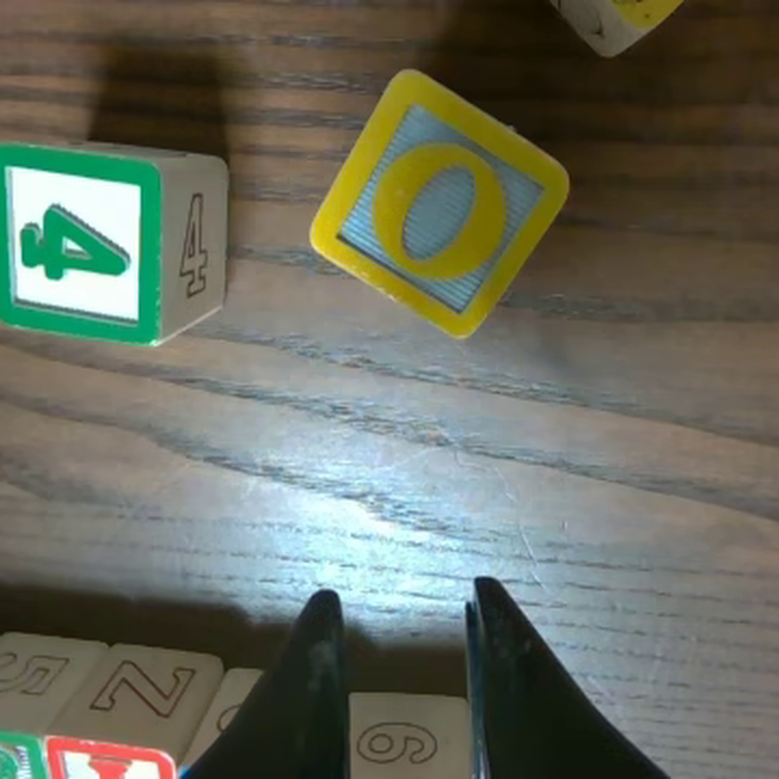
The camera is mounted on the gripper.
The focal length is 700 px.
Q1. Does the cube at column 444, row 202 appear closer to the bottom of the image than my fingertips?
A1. No.

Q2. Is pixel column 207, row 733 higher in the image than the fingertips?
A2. No.

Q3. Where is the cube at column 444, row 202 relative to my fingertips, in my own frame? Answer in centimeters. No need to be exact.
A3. Right 1 centimetre, up 5 centimetres, forward 3 centimetres.

